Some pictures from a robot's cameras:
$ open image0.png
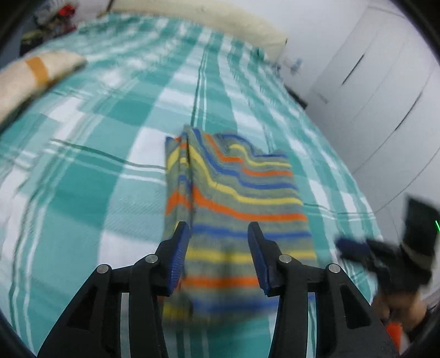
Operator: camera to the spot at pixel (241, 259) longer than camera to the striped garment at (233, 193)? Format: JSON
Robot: {"answer": false}
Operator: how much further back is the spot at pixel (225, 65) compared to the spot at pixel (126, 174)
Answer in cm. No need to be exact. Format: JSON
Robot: {"answer_cm": 63}
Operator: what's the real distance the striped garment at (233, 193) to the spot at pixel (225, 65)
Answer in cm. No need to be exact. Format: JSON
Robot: {"answer_cm": 90}
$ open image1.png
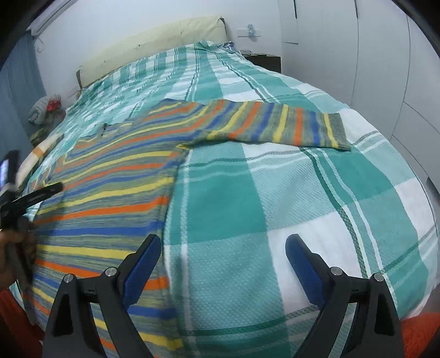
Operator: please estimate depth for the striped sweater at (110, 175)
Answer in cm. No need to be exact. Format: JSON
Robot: {"answer_cm": 22}
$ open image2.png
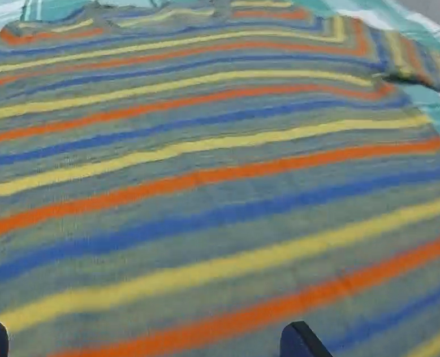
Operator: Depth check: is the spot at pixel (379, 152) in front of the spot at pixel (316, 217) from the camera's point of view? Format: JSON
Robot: {"answer": false}
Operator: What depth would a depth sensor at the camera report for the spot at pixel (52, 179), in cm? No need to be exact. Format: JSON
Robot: {"answer_cm": 18}
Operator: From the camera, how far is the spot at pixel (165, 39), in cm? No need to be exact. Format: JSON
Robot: {"answer_cm": 32}
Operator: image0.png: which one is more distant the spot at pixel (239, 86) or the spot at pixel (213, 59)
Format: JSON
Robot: {"answer": "spot at pixel (213, 59)"}
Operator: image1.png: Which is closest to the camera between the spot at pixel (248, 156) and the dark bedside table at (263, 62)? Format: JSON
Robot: {"answer": "spot at pixel (248, 156)"}
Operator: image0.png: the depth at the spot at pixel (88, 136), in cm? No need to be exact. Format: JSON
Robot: {"answer_cm": 17}
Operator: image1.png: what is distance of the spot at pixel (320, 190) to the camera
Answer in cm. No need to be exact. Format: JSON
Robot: {"answer_cm": 16}
